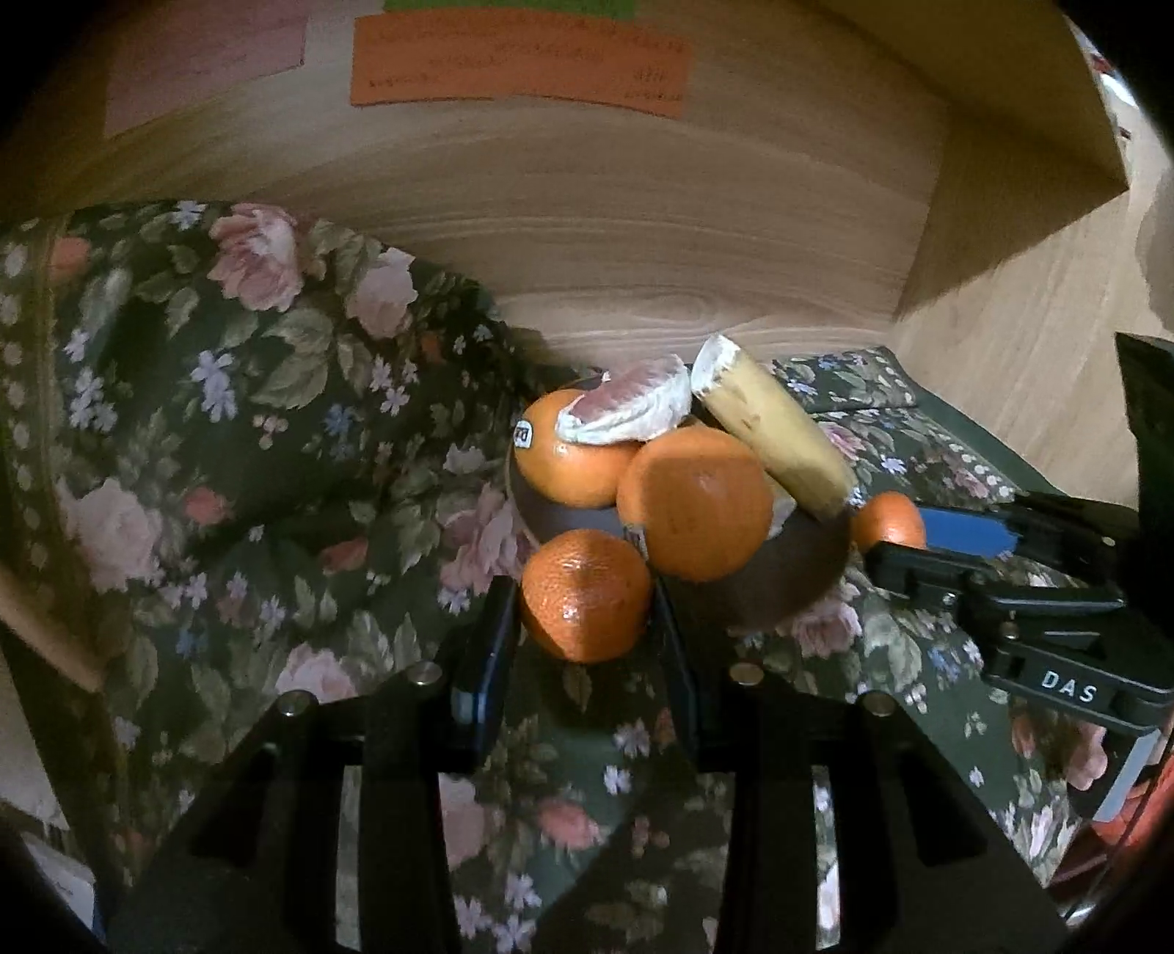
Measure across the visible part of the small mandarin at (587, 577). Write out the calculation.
Actual size ~ 3.5 cm
Opposite edges: (581, 663), (591, 529)
Apparent size = sqrt((591 - 581)**2 + (663 - 529)**2) = 134 px
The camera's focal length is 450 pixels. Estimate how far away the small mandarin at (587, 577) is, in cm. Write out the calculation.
Distance = focal length * actual size / apparent size = 450 * 3.5 / 134 = 11.8 cm
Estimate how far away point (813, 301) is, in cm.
36.3
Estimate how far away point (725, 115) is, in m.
0.225
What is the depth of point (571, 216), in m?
0.256
